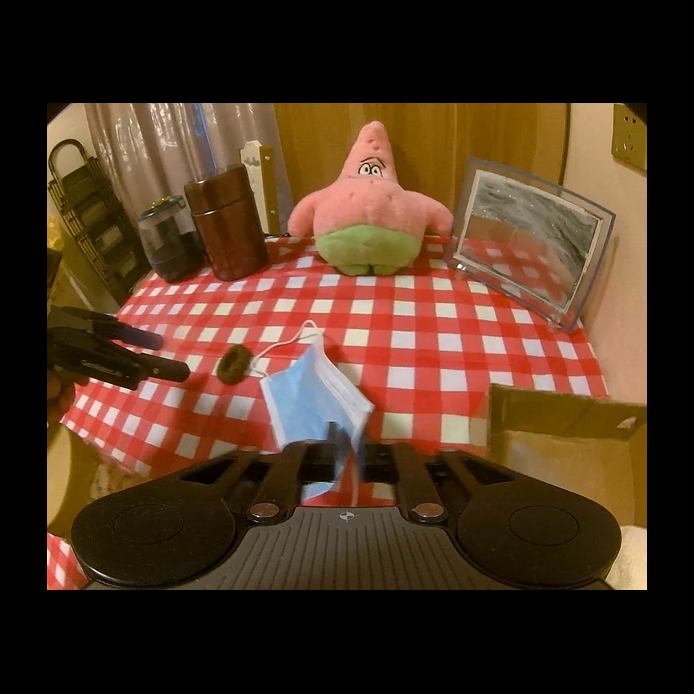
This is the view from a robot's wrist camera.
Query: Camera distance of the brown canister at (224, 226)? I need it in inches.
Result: 15.0in
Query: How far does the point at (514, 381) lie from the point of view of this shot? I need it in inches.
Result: 10.2in
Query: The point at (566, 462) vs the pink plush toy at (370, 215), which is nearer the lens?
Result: The point at (566, 462)
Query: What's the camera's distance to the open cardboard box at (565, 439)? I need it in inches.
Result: 8.0in
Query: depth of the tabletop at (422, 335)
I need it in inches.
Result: 12.4in
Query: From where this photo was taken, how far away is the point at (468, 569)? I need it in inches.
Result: 1.5in
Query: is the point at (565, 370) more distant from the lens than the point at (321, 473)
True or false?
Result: True
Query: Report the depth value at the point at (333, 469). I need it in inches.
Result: 3.6in
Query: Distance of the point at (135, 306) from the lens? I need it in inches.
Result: 17.7in
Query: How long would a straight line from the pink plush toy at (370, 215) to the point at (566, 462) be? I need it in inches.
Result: 13.9in
